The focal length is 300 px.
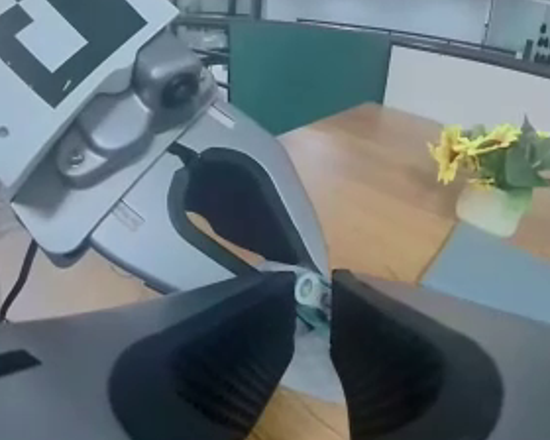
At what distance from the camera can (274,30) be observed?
3.147 ft

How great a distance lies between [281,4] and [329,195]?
561.8 centimetres

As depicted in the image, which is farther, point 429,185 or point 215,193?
point 429,185

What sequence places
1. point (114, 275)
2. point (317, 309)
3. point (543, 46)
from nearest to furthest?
1. point (317, 309)
2. point (114, 275)
3. point (543, 46)

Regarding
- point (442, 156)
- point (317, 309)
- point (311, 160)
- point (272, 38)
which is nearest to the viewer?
point (317, 309)

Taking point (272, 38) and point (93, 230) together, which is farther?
point (272, 38)

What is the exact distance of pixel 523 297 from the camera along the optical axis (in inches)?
11.69

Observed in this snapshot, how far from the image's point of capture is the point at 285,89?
1.057 m

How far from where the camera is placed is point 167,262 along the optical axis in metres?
0.118

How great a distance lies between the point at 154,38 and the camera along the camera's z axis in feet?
0.324

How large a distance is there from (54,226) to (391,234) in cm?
39.1

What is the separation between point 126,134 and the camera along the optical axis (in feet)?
0.340

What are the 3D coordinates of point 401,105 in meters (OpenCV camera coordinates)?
(0.398, -0.346, 0.823)

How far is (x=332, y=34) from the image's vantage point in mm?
836

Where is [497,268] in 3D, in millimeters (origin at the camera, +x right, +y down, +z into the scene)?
(283, 80, 336)

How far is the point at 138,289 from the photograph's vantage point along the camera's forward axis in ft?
1.094

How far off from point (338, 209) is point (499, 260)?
0.793 feet

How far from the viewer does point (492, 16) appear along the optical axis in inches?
126.82

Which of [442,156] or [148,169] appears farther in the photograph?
[442,156]

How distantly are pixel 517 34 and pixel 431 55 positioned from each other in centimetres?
485.0

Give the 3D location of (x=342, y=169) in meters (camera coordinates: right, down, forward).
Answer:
(0.127, -0.091, 0.546)

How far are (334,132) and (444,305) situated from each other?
65.7 cm

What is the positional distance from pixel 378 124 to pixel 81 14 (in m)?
0.762
